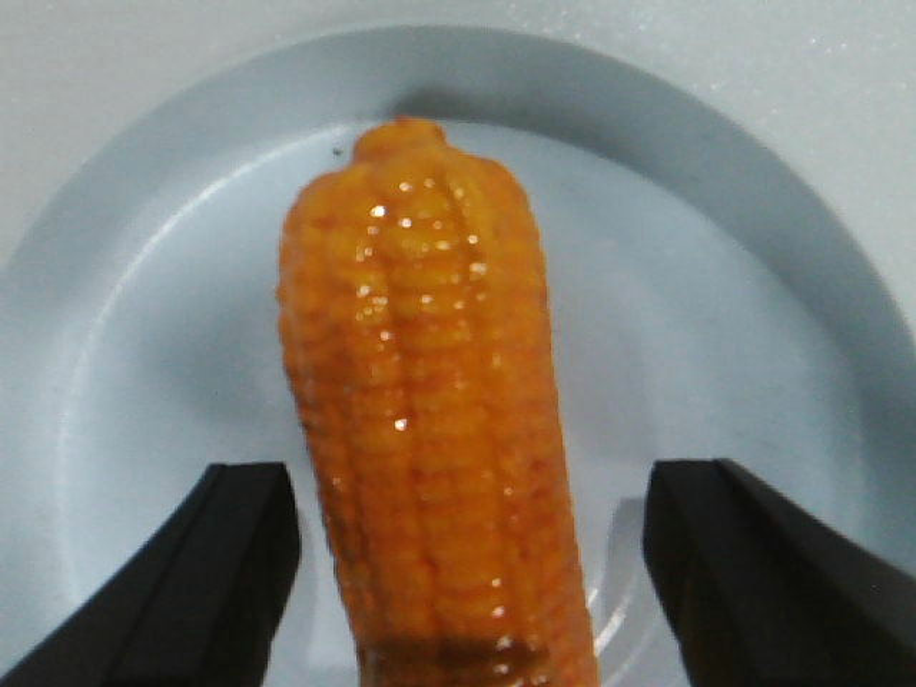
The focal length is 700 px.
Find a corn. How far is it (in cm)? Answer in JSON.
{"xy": [411, 292], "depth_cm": 9.7}
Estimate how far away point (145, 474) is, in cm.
14.5
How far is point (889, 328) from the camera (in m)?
0.122
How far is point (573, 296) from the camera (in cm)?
13.8
